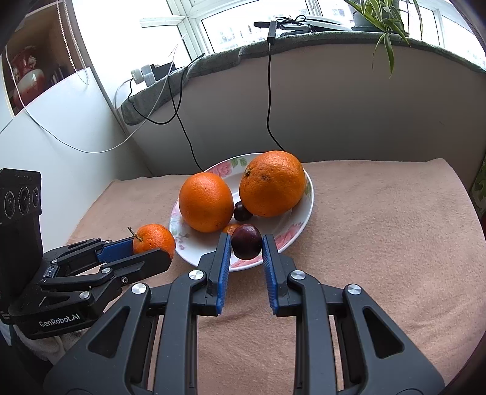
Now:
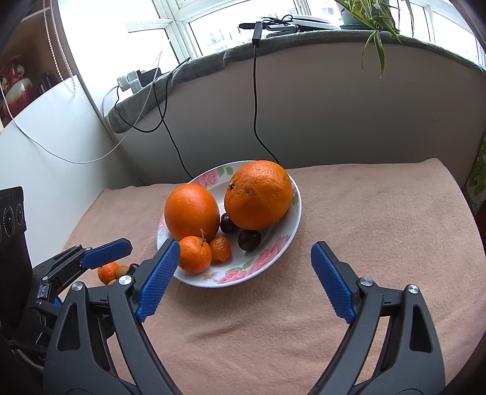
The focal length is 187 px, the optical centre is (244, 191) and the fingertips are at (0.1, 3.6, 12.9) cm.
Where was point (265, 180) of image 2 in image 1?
[280, 168]
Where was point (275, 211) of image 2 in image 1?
[289, 197]
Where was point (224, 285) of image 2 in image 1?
[236, 270]
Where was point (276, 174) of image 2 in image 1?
[291, 163]
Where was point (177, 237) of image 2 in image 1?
[191, 223]
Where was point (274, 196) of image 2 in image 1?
[289, 183]
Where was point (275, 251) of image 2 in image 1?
[288, 236]
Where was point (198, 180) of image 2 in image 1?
[212, 170]
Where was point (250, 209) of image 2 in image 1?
[265, 194]
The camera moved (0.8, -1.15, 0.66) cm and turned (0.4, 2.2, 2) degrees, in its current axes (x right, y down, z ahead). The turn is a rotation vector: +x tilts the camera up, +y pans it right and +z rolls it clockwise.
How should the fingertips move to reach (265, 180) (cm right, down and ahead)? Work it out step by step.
Same point in image 1: (280, 168)
Lens distortion: small
Corrected for the turn = (280, 168) rotated by (-0.4, -2.2, -2) degrees = (272, 168)
Parallax in y = 168 - 180 = -12 px
Pixels from centre = 168 - 191 = -23 px
Depth = (focal length × move down - pixels from centre × move ahead) / parallax = (187 × (-1.15) - (-23) × 0.66) / (-12) = (-215.05 - (-15.18)) / (-12) = -199.87 / (-12) = 16.7 cm
Right of the camera = (x - centre x) × depth / focal length = (265 - 244) × 16.7 / 187 = 1.9 cm
Down from the camera = (y - centre y) × depth / focal length = (180 - 191) × 16.7 / 187 = -1.0 cm
From the fingertips = (right, down, depth) - fingertips = (1.9, -1.0, 16.7) - (0.1, 3.6, 12.9) = (1.8, -4.6, 3.8) cm
Is that point where the fingertips would close? no
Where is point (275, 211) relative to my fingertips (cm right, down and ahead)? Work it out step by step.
Same point in image 1: (289, 197)
Lens distortion: small
Corrected for the turn = (289, 197) rotated by (-0.4, -2.2, -2) degrees = (282, 197)
Parallax in y = 197 - 211 = -14 px
Pixels from centre = 197 - 191 = 6 px
Depth = (focal length × move down - pixels from centre × move ahead) / parallax = (187 × (-1.15) - 6 × 0.66) / (-14) = (-215.05 - 3.96) / (-14) = -219.01 / (-14) = 15.6 cm
Right of the camera = (x - centre x) × depth / focal length = (275 - 244) × 15.6 / 187 = 2.6 cm
Down from the camera = (y - centre y) × depth / focal length = (211 - 191) × 15.6 / 187 = 1.7 cm
From the fingertips = (right, down, depth) - fingertips = (2.6, 1.7, 15.6) - (0.1, 3.6, 12.9) = (2.5, -1.9, 2.7) cm
Is that point where the fingertips would close? no
